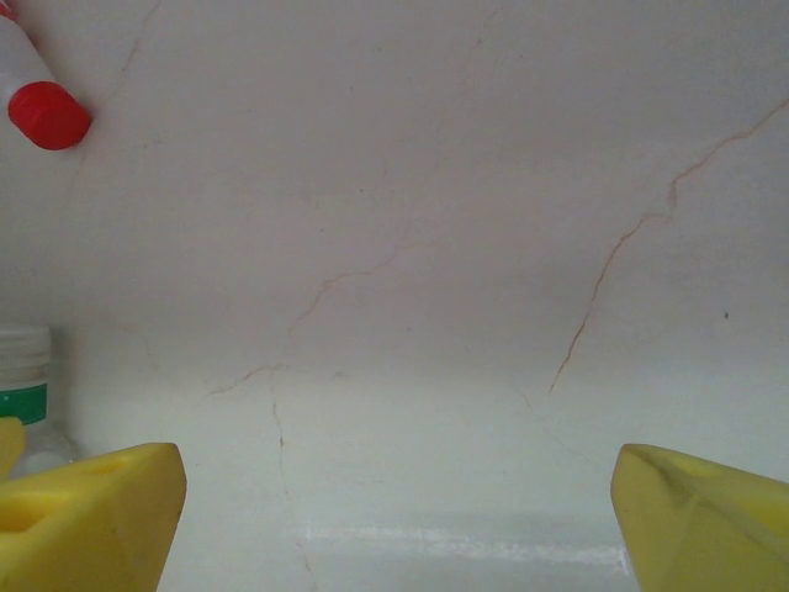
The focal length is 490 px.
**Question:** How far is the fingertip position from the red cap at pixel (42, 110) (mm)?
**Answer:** About 256 millimetres straight-line.

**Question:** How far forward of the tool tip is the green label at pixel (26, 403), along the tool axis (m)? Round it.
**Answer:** 0.13 metres forward.

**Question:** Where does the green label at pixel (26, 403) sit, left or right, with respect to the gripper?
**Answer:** left

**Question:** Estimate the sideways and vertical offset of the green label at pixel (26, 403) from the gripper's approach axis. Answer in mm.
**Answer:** You'd move 197 millimetres left and 93 millimetres down.

